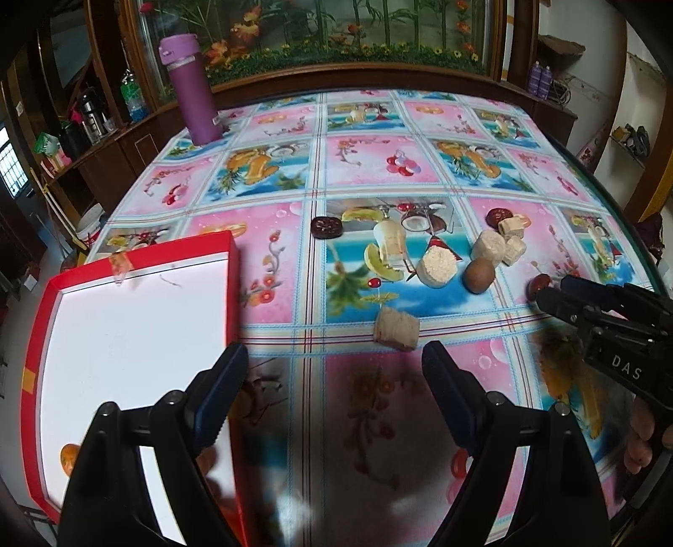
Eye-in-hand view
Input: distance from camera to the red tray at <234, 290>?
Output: 16.9 cm.
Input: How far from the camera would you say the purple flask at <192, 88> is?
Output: 28.9 cm.
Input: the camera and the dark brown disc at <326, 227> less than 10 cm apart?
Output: No.
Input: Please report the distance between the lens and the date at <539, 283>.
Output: 15.5 cm.
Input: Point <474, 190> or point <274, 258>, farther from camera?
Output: Point <474, 190>.
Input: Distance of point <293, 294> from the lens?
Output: 18.2 cm.
